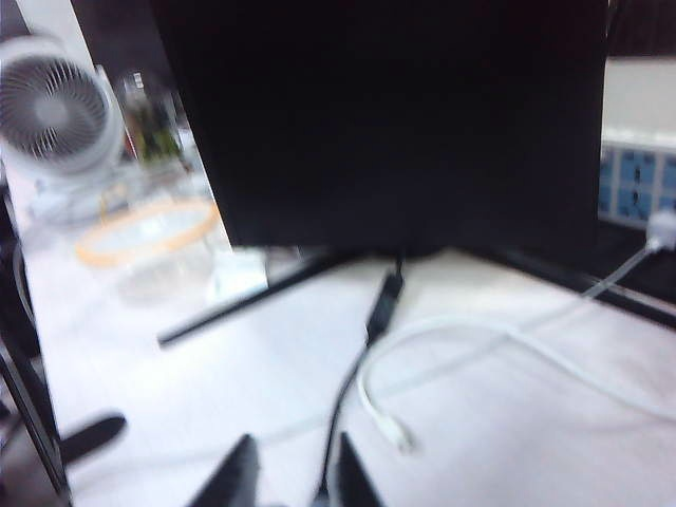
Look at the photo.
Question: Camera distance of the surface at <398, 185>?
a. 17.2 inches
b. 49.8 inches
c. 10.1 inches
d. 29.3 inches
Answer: a.

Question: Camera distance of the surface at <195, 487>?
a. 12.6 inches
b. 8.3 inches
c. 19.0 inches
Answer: a.

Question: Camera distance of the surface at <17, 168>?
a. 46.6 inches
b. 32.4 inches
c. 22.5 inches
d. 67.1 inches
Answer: b.

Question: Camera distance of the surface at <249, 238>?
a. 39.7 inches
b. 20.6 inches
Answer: b.

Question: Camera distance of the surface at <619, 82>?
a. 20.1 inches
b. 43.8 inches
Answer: a.

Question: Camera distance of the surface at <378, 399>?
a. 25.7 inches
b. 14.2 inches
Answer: b.

